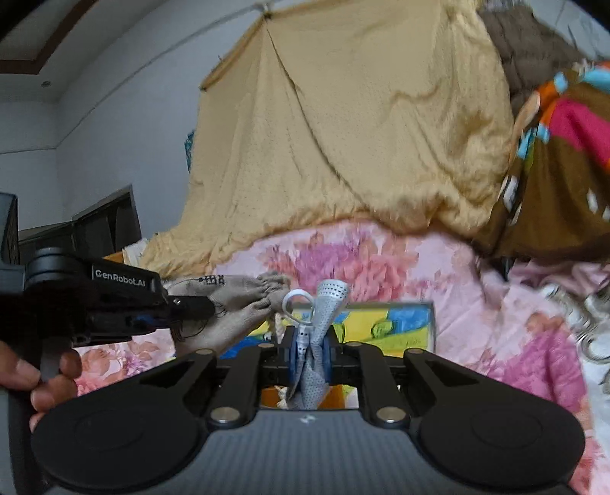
whats closer to the camera the point at (x=173, y=224) or the point at (x=522, y=205)
=> The point at (x=522, y=205).
Is the point at (x=441, y=117) out past 30 centimeters from the camera? Answer yes or no.
=> Yes.
How far from the camera would you say the point at (x=447, y=264) is?
=> About 50.5 centimeters.
I'd like the distance from the camera to the point at (x=394, y=196).
=> About 54.2 centimeters.
distance from camera to the point at (x=385, y=235)?
=> About 58.6 centimeters.
Does the point at (x=481, y=195) fall at a range of less than 99 centimeters from the camera? Answer yes or no.
=> Yes.
